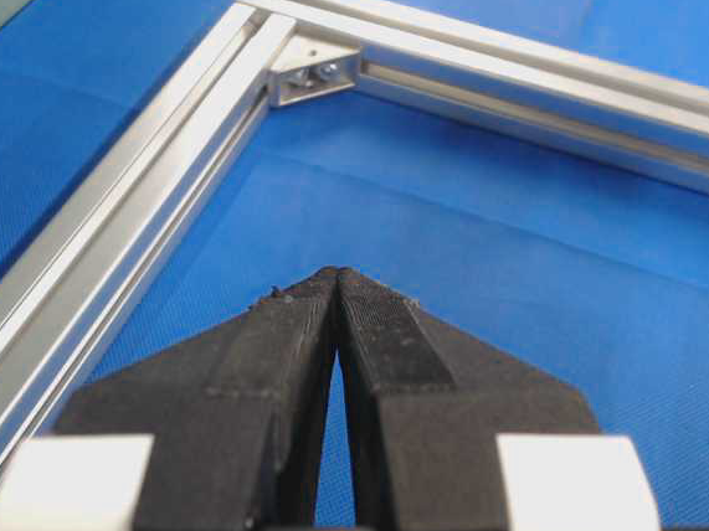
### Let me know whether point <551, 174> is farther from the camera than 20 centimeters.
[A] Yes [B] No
A

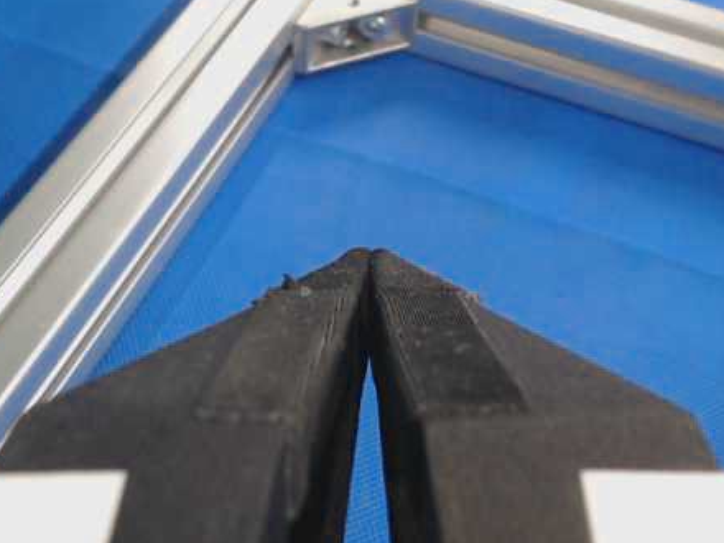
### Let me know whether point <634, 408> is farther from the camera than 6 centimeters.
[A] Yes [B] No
A

